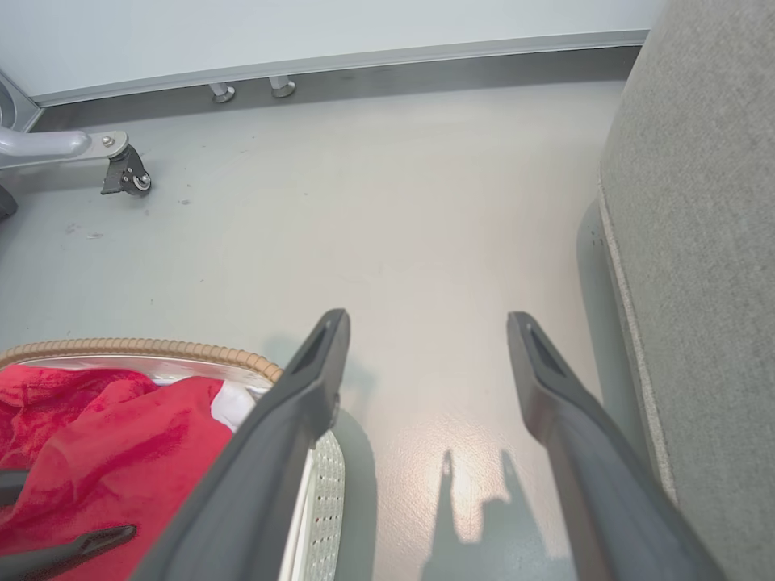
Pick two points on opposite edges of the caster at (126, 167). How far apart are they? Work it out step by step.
Physical size ≈ 6.3 cm
Edge pixels: (125, 191), (128, 145)
Size in pixels = √((128 - 125)² + (191 - 145)²) = 46 px
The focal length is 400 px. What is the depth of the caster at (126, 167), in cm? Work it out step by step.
Distance = focal length × physical size / size in pixels = 400 × 6.3 / 46 = 54.8 cm
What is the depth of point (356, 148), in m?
0.545
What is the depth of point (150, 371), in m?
0.287
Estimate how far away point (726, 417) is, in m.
0.165
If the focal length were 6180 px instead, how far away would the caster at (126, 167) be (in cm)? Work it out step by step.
Distance = focal length × physical size / size in pixels = 6180 × 6.3 / 46 = 846.4 cm
